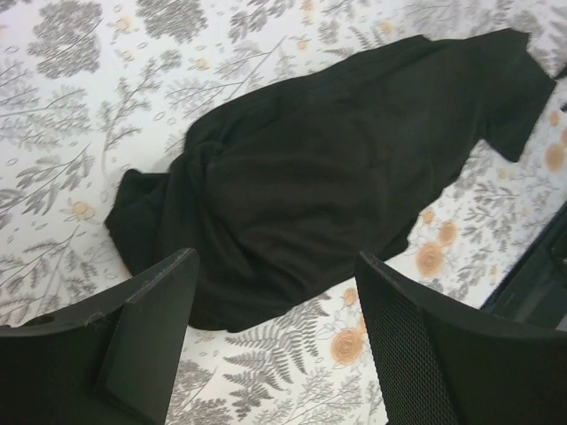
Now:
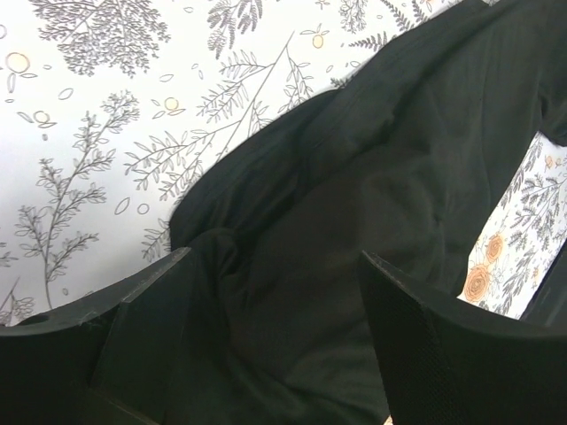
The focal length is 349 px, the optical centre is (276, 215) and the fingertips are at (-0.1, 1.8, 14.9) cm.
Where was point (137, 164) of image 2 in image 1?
[173, 93]
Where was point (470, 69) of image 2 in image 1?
[415, 79]
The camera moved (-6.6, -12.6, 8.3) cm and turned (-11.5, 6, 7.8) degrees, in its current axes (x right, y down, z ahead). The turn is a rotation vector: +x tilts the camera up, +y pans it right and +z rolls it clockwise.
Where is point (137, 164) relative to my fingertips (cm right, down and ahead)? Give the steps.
In image 1: (173, 93)
Lens distortion: small
Without the rotation = (173, 93) rotated by (11.5, -6, -7.8) degrees = (96, 21)
Disparity in y = 21 - 164 = -143 px
Pixels from centre = 21 - 215 = -194 px
Depth = (focal length × move down - pixels from centre × move ahead) / disparity = (349 × (-12.6) - (-194) × 8.3) / (-143) = (-4397.4 - (-1610.2)) / (-143) = -2787.2 / (-143) = 19.5 cm
Right of the camera = (x - centre x) × depth / focal length = (137 - 276) × 19.5 / 349 = -7.8 cm
Down from the camera = (y - centre y) × depth / focal length = (164 - 215) × 19.5 / 349 = -2.8 cm
From the fingertips = (right, down, depth) - fingertips = (-7.8, -2.8, 19.5) - (-0.1, 1.8, 14.9) = (-7.7, -4.6, 4.6) cm
Would closing now pinch that exact spot? no
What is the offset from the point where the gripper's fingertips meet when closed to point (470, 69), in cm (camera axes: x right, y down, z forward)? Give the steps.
In image 1: (415, 79)
Lens distortion: small
Without the rotation = (415, 79) rotated by (11.5, -6, -7.8) degrees = (361, -20)
Disparity in x = 361 - 470 = -109 px
Pixels from centre = 361 - 276 = 85 px
Depth = (focal length × move right - pixels from centre × move ahead) / disparity = (349 × (-6.6) - 85 × 8.3) / (-109) = (-2303.4 - 705.5) / (-109) = -3008.9 / (-109) = 27.6 cm
Right of the camera ≈ 15.6 cm
Down from the camera ≈ -11.7 cm
From the fingertips = (right, down, depth) - fingertips = (15.6, -11.7, 27.6) - (-0.1, 1.8, 14.9) = (15.7, -13.5, 12.7) cm
Would closing now pinch that exact spot? no
